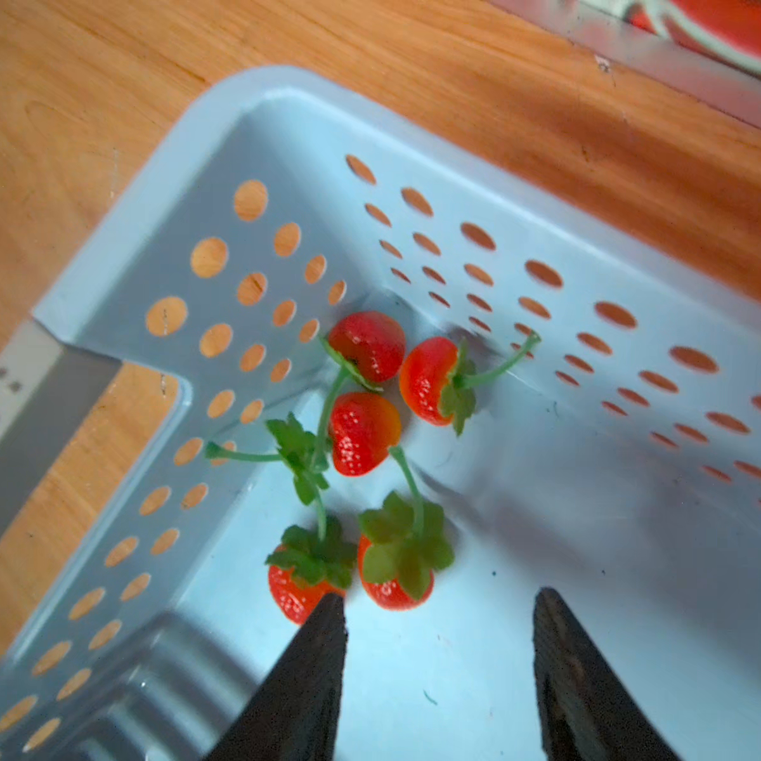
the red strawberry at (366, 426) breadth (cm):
2
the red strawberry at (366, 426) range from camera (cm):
13
